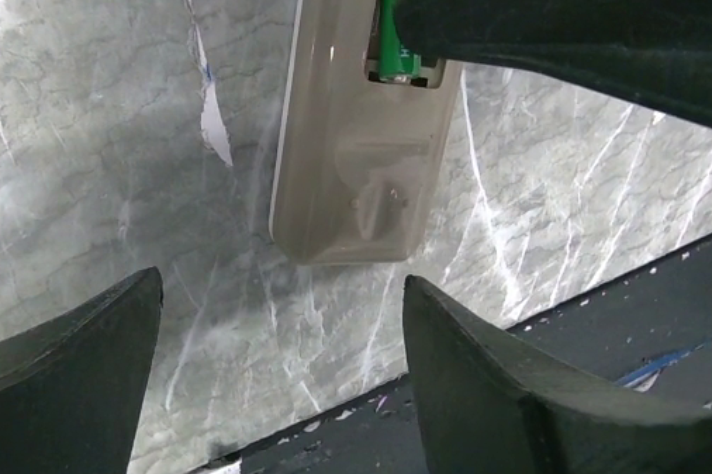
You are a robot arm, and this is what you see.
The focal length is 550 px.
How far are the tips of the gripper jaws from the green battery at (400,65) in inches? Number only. 2.5
